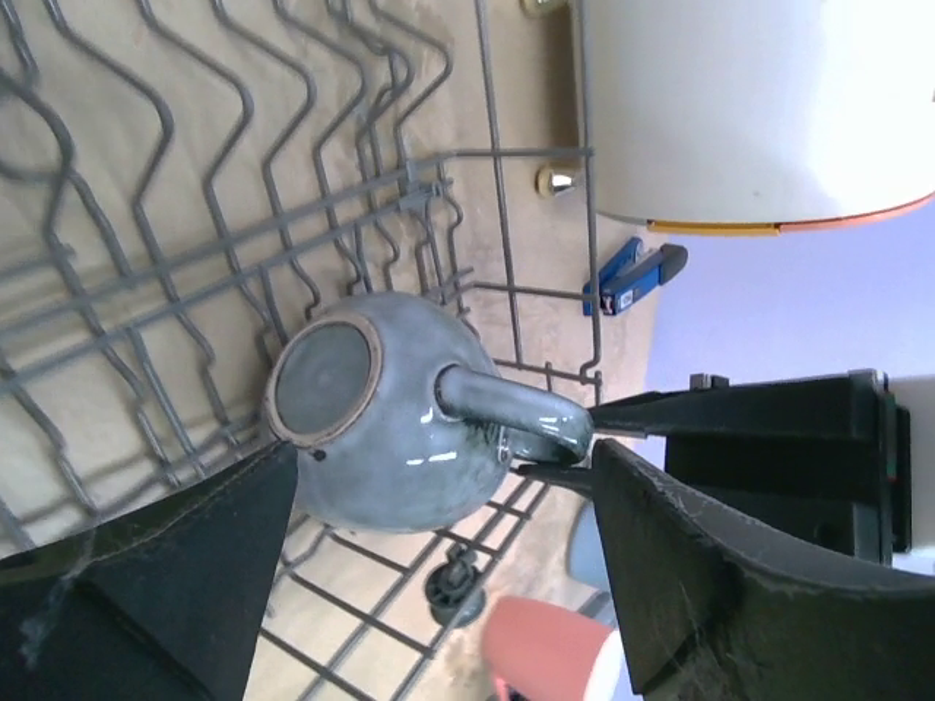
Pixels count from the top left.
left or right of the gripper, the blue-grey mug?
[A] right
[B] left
B
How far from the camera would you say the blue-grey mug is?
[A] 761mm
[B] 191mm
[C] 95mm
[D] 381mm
B
